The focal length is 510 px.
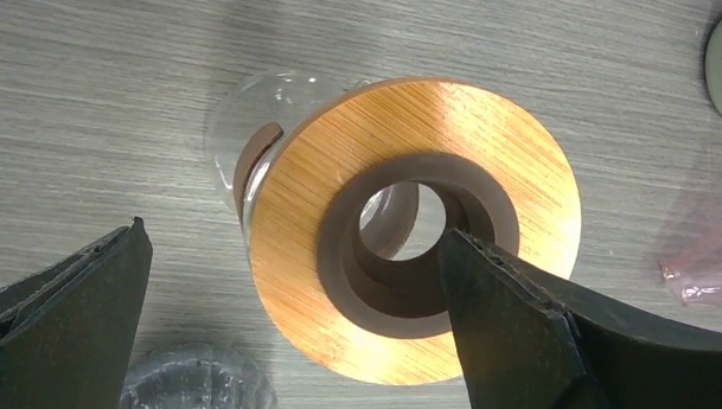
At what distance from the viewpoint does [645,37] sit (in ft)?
1.123

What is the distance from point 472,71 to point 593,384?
25.9cm

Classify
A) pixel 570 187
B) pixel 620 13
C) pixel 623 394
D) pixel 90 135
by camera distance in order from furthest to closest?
pixel 620 13, pixel 90 135, pixel 570 187, pixel 623 394

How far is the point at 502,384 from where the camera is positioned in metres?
0.111

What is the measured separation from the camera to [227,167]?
28.3cm

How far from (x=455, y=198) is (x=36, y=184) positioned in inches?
8.71

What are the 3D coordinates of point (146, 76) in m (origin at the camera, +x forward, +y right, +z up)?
(0.254, -0.112, 0.067)

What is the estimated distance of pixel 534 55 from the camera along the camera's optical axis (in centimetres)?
32.1

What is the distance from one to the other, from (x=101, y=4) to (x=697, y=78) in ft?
1.245

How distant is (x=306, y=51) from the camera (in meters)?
0.277

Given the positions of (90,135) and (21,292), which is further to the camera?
(90,135)

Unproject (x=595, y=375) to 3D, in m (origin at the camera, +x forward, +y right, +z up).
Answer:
(0.078, 0.033, -0.024)

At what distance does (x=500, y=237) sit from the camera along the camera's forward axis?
156 mm

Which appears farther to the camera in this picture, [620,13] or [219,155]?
[620,13]

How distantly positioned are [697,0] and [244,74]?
29.7 cm

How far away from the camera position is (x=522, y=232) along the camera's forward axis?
0.159m

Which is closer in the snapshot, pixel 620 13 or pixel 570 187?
pixel 570 187

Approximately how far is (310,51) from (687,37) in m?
0.255

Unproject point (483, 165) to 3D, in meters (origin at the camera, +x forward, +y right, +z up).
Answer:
(0.147, 0.034, 0.011)

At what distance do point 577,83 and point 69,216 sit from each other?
31.7 centimetres

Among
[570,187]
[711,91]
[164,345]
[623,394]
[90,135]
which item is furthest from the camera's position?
[711,91]

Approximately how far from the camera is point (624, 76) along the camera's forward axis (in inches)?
13.66

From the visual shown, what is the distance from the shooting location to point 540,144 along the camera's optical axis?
0.150 meters
